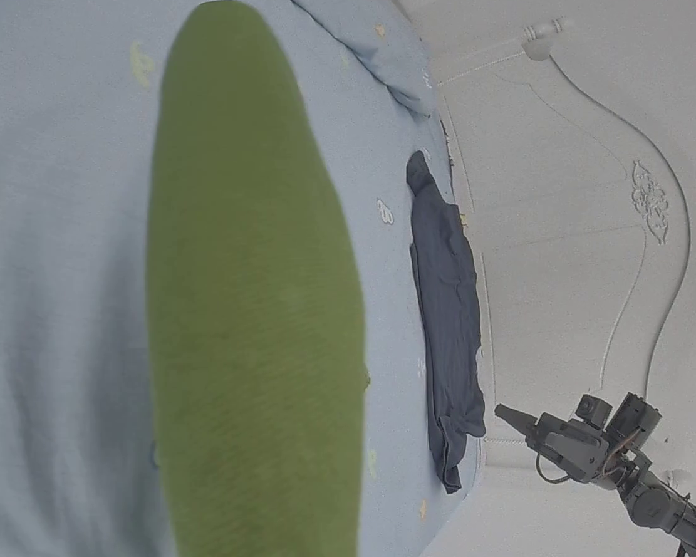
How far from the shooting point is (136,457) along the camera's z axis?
0.457 feet

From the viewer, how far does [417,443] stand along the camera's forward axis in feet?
1.53

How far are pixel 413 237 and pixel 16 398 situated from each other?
1.921ft

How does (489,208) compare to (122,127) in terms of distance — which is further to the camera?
(489,208)

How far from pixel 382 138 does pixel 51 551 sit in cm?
67.0

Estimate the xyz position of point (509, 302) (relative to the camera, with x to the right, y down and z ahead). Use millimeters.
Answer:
(462, 54, 909)

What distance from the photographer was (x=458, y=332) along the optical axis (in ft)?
2.47

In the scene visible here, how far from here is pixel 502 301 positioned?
3.017 ft

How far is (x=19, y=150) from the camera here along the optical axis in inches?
4.77

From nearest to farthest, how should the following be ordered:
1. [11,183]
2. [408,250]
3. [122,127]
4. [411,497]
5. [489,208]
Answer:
[11,183]
[122,127]
[411,497]
[408,250]
[489,208]

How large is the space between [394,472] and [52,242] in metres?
0.45

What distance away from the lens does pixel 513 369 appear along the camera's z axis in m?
0.86

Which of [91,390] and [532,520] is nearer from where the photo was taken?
[91,390]

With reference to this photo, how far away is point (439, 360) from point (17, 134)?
0.61 m

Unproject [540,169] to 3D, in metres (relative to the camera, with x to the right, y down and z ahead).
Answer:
(0.577, -0.338, 0.931)

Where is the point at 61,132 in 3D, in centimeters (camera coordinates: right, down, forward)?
(-16.2, -9.9, 14.4)

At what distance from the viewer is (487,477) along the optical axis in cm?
80.0

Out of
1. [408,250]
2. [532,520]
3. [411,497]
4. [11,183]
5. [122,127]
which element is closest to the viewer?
[11,183]

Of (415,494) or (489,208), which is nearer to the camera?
(415,494)

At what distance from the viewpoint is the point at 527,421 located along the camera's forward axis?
370mm

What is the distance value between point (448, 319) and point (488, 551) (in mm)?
710

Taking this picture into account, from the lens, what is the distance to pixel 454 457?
527 millimetres

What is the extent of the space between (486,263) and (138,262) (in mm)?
964
